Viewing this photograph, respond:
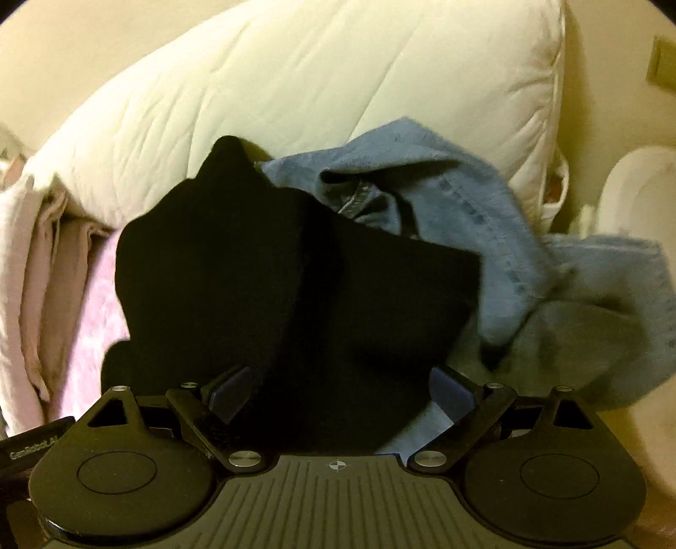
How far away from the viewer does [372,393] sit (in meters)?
0.195

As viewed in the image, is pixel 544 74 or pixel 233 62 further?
pixel 233 62

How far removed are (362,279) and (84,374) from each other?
0.594 metres

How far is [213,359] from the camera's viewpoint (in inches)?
8.36

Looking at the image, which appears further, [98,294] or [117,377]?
[98,294]

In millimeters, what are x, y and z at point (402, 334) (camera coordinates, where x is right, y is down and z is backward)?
(38, 25, -188)

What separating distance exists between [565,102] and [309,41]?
33.6cm

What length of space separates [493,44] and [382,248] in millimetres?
172

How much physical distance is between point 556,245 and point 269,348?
28.6cm

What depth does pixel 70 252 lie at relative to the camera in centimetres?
52.9

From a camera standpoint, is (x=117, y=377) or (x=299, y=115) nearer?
(x=299, y=115)

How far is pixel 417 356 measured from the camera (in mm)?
188

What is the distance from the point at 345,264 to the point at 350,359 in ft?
0.204

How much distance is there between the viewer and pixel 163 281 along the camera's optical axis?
0.799 feet

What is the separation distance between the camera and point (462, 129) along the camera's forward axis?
19.7cm

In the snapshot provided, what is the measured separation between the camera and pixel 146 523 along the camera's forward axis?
0.035 meters

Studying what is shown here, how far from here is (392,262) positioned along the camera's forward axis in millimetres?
195

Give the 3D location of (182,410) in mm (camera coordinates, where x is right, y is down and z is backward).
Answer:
(-43, 32, -74)

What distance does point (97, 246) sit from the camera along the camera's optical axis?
588mm

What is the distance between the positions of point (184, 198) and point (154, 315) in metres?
0.109

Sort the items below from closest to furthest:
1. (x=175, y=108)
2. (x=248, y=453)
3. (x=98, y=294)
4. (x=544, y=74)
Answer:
(x=248, y=453), (x=544, y=74), (x=175, y=108), (x=98, y=294)

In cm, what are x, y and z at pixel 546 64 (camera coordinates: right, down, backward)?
(15.8, -17.4, -15.0)

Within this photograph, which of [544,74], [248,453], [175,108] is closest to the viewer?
[248,453]
